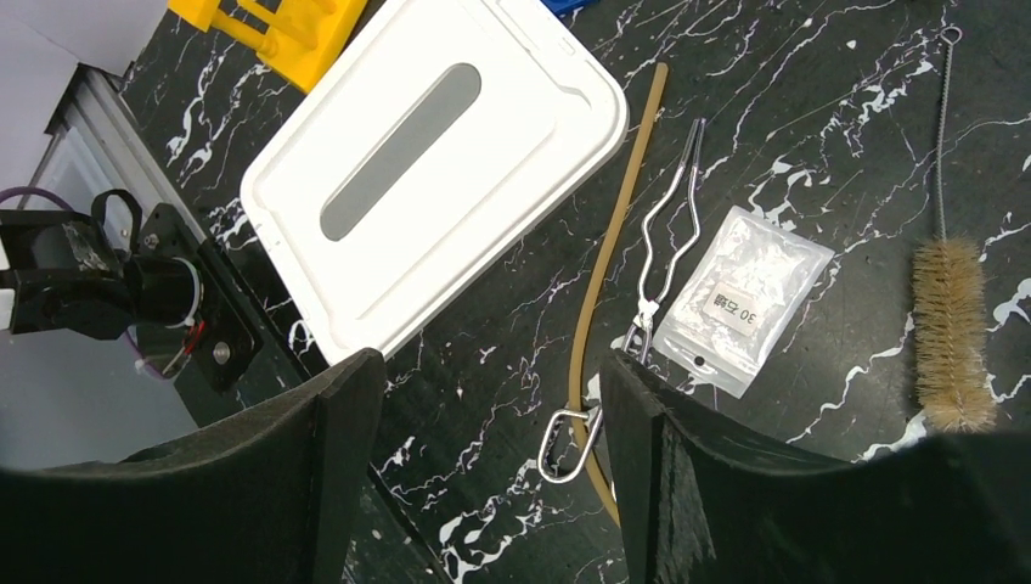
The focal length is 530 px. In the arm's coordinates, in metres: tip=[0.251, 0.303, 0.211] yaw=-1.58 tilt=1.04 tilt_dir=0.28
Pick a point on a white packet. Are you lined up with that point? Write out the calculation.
White packet: at (760, 267)
Where the gripper would land if it went straight down: (635, 354)
Gap right in the picture ≈ 0.073 m
Gap up in the picture ≈ 0.049 m
Picture right, in the arm's axes = (cos(yaw), sin(yaw)) = (cos(-1.58), sin(-1.58)) = (-0.009, -1.000)
Picture up, in the arm's axes = (-sin(yaw), cos(yaw)) = (1.000, -0.009)
Move = gap right · picture right + gap up · picture up = 0.073 · (-0.009, -1.000) + 0.049 · (1.000, -0.009) = (0.048, -0.073) m
Target = tip + move = (0.251, 0.303) + (0.048, -0.073) = (0.299, 0.230) m
Length of the move = √(0.048² + (-0.073)²) = 0.087 m
Lined up (within 0.02 m)? 0.087 ≥ 0.02, so no
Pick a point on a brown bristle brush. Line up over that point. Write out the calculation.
Brown bristle brush: at (957, 402)
Where the gripper would land if it went straight down: (635, 354)
Gap right in the picture ≈ 0.153 m
Gap up in the picture ≈ -0.023 m
Picture right, in the arm's axes = (cos(yaw), sin(yaw)) = (cos(-1.58), sin(-1.58)) = (-0.009, -1.000)
Picture up, in the arm's axes = (-sin(yaw), cos(yaw)) = (1.000, -0.009)
Move = gap right · picture right + gap up · picture up = 0.153 · (-0.009, -1.000) + (-0.023) · (1.000, -0.009) = (-0.024, -0.153) m
Target = tip + move = (0.251, 0.303) + (-0.024, -0.153) = (0.227, 0.150) m
Length of the move = √((-0.024)² + (-0.153)²) = 0.155 m
Lined up before the move (within 0.02 m)? 0.155 ≥ 0.02, so no
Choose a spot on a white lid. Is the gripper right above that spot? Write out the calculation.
White lid: at (384, 215)
Where the gripper would land if it went straight down: (635, 354)
Gap right in the picture ≈ -0.178 m
Gap up in the picture ≈ 0.102 m
Picture right, in the arm's axes = (cos(yaw), sin(yaw)) = (cos(-1.58), sin(-1.58)) = (-0.009, -1.000)
Picture up, in the arm's axes = (-sin(yaw), cos(yaw)) = (1.000, -0.009)
Move = gap right · picture right + gap up · picture up = -0.178 · (-0.009, -1.000) + 0.102 · (1.000, -0.009) = (0.104, 0.177) m
Target = tip + move = (0.251, 0.303) + (0.104, 0.177) = (0.355, 0.480) m
Length of the move = √(0.104² + 0.177²) = 0.205 m
Lined up (within 0.02 m)? 0.205 ≥ 0.02, so no
